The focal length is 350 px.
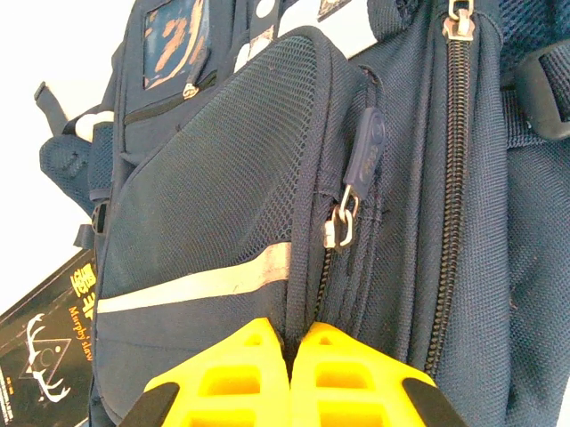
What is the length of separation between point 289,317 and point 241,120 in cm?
7.2

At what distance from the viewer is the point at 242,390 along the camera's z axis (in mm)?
71

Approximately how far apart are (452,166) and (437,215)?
16 mm

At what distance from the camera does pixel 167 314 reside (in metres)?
0.145

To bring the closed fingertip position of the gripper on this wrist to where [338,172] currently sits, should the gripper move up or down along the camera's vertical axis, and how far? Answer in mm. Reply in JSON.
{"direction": "up", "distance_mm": 47}

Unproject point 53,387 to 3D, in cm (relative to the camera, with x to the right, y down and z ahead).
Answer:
(-22.5, 16.9, 33.6)

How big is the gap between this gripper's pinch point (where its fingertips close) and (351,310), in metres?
0.022

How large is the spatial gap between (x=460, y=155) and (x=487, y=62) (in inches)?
1.40

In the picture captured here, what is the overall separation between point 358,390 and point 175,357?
100mm

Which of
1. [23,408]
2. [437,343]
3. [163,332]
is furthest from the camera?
[23,408]

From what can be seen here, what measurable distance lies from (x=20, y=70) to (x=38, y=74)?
21 mm

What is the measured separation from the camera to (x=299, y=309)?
0.091 meters

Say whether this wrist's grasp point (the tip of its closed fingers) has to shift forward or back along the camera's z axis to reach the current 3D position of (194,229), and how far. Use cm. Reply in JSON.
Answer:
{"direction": "forward", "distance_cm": 4.5}

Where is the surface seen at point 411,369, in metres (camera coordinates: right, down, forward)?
(0.024, 0.030, 0.067)

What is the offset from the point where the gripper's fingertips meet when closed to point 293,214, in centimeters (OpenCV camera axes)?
(0.1, -3.4, 0.5)

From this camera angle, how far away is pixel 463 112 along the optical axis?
10.8 centimetres

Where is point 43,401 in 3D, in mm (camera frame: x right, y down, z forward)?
(-235, 183, 336)

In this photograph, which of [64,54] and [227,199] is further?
[64,54]

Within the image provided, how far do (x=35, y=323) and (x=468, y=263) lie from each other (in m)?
0.416

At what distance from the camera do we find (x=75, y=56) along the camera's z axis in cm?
41.8

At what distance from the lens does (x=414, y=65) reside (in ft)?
0.396

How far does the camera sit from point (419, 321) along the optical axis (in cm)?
10.1

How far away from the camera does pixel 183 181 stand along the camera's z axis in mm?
148

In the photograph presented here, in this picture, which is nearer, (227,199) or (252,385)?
(252,385)

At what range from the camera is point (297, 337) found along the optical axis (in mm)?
82

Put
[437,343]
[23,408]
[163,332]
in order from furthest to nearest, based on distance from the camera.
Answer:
[23,408] > [163,332] > [437,343]

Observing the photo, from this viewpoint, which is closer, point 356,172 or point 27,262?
point 356,172
